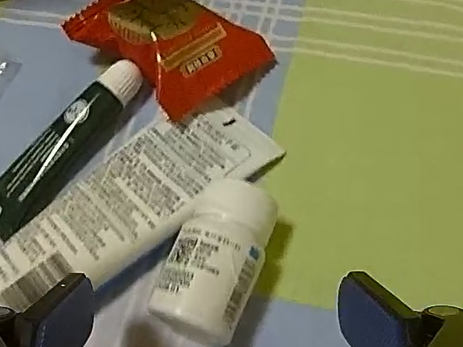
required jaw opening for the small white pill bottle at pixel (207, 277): 2.6 cm
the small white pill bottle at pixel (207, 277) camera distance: 16.3 cm
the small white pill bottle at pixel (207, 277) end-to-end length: 4.9 cm
